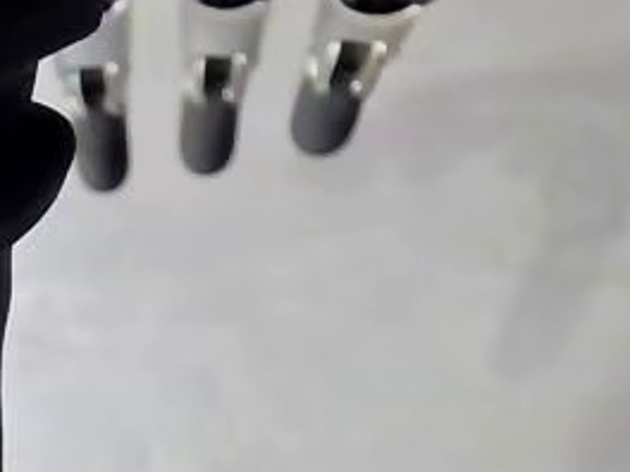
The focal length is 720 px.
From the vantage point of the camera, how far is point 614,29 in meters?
0.348

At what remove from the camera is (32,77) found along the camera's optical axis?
2.34 inches

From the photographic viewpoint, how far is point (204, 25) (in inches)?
6.38

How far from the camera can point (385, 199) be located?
29.4 cm

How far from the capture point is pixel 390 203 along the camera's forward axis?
0.964ft

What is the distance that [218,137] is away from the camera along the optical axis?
202mm

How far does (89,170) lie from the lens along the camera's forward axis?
18.0cm

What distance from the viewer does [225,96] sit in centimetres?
18.9

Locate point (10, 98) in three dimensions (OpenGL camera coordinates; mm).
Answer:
(-25, 11, -56)

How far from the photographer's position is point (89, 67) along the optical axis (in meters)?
0.150
